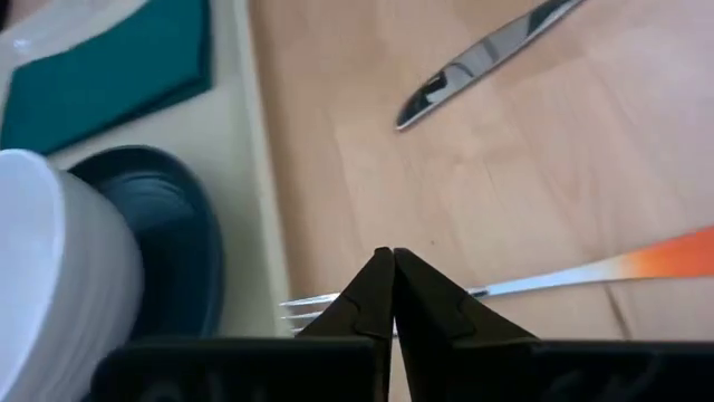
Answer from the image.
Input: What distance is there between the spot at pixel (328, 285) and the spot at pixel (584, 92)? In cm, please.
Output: Approx. 16.3 cm
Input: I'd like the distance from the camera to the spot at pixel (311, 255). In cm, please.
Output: Approx. 20.1 cm
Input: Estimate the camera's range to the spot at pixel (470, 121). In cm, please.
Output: Approx. 19.4 cm
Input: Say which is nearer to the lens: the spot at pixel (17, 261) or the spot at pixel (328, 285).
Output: The spot at pixel (328, 285)
